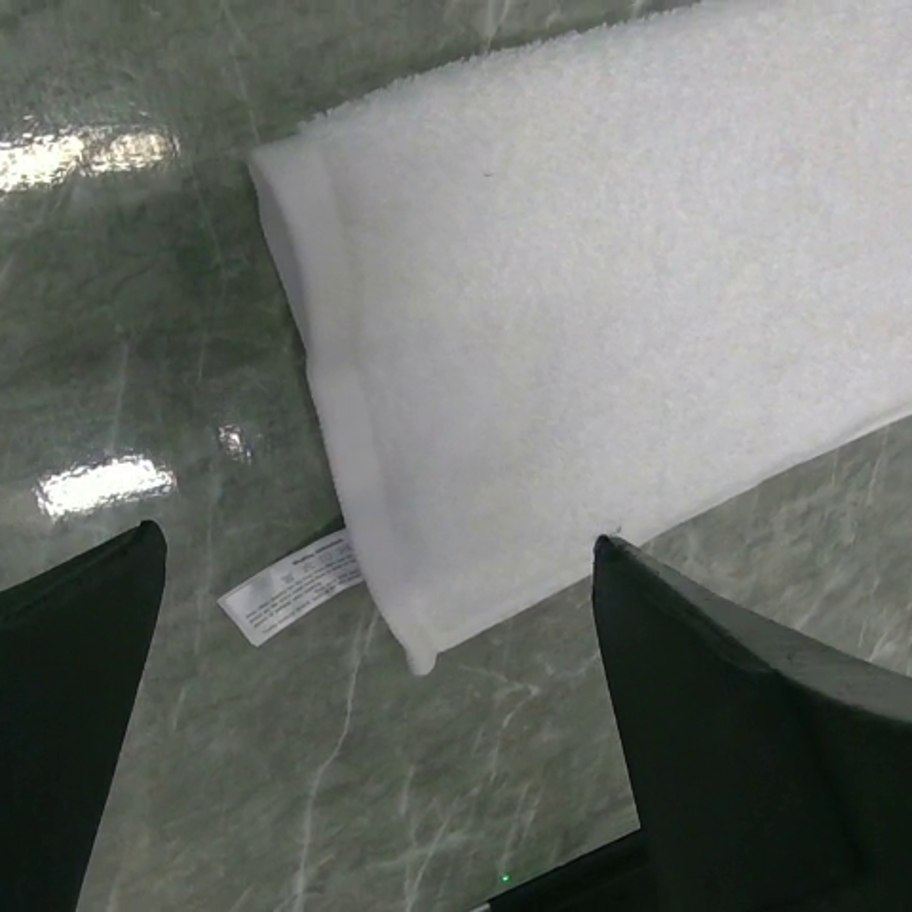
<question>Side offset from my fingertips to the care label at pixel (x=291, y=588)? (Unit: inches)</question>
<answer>Left: 1.5 inches.</answer>
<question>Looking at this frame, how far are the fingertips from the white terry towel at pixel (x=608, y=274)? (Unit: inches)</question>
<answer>7.3 inches.</answer>
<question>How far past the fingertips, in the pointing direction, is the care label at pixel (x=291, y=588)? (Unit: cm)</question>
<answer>6.3 centimeters.</answer>
